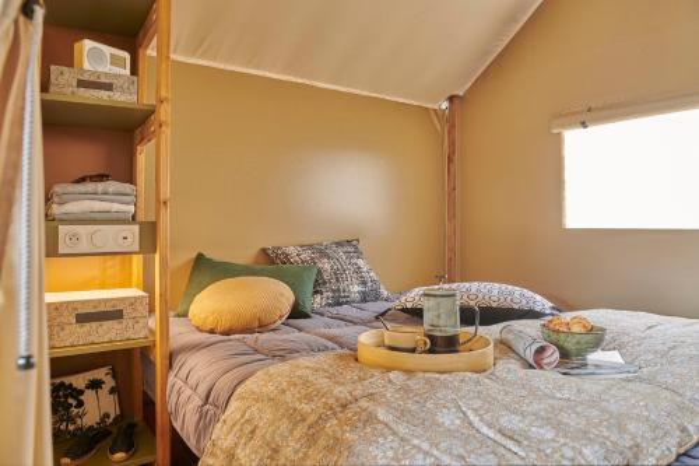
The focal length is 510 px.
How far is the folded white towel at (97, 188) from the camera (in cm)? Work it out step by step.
Endpoints: (52, 187), (135, 188)
True size ≈ 27.6 cm
Size in the image = √((135 - 52)² + (188 - 187)²) = 83 px
Distance = focal length × true size / size in the image = 510 × 27.6 / 83 = 169.6 cm
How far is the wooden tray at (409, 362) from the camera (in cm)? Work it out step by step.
Endpoints: (357, 348), (494, 355)
True size ≈ 36.0 cm
Size in the image = √((494 - 357)² + (355 - 348)²) = 137 px
Distance = focal length × true size / size in the image = 510 × 36.0 / 137 = 134.0 cm
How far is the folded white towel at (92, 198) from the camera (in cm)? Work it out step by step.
Endpoints: (49, 198), (134, 199)
True size ≈ 28.4 cm
Size in the image = √((134 - 49)² + (199 - 198)²) = 85 px
Distance = focal length × true size / size in the image = 510 × 28.4 / 85 = 170.4 cm
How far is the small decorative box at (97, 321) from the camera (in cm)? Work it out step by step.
Endpoints: (47, 320), (149, 314)
True size ≈ 33.8 cm
Size in the image = √((149 - 47)² + (320 - 314)²) = 102 px
Distance = focal length × true size / size in the image = 510 × 33.8 / 102 = 169.0 cm
